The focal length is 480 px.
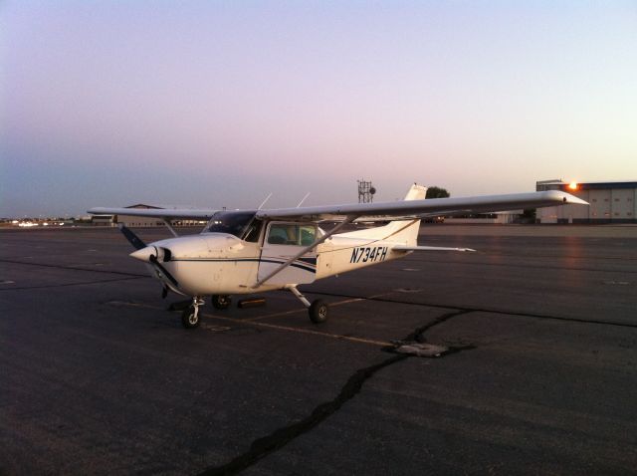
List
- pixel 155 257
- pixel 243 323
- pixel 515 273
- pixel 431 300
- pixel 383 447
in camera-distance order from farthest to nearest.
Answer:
1. pixel 515 273
2. pixel 431 300
3. pixel 243 323
4. pixel 155 257
5. pixel 383 447

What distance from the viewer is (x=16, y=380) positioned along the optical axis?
17.6 feet

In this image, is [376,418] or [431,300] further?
[431,300]

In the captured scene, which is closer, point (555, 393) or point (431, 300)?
point (555, 393)

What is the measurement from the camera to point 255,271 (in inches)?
336

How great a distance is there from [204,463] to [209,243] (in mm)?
4691

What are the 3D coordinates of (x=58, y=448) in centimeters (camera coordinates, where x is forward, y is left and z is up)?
(373, 202, -163)

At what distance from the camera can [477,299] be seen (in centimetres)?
1113

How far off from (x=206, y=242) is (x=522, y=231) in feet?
165

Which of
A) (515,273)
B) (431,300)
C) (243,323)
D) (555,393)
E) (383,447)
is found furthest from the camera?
(515,273)

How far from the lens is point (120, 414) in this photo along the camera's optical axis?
442 centimetres

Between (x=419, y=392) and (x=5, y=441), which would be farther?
(x=419, y=392)

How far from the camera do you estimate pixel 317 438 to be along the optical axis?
12.8ft

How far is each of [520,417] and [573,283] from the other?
428 inches

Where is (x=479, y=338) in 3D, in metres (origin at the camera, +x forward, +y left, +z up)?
(7.38, -2.47, -1.53)

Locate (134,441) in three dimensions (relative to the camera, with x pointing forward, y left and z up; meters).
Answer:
(3.86, 1.47, -1.63)

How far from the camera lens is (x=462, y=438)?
3883 mm

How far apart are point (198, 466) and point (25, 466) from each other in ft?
4.07

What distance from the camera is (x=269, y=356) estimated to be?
21.0 ft

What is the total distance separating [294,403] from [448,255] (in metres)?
21.4

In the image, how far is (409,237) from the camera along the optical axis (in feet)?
41.0

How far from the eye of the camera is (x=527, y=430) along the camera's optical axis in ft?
13.3

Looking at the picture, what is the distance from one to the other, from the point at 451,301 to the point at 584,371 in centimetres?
518
